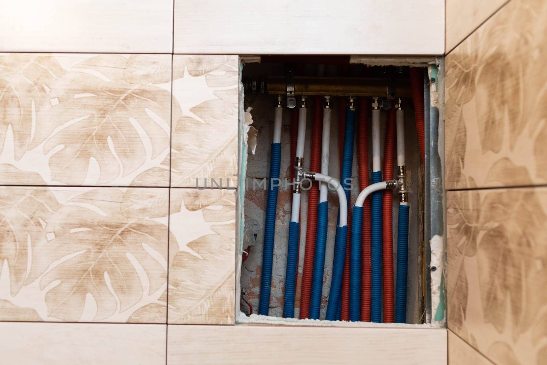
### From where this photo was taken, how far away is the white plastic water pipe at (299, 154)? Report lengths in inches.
44.0in

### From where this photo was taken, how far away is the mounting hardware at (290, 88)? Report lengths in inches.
42.8in

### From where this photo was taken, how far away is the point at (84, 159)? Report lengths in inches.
35.5in

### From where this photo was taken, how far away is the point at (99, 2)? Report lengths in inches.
35.8in

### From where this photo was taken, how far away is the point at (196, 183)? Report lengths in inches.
35.4in

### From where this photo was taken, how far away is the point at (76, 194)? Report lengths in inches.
35.3in

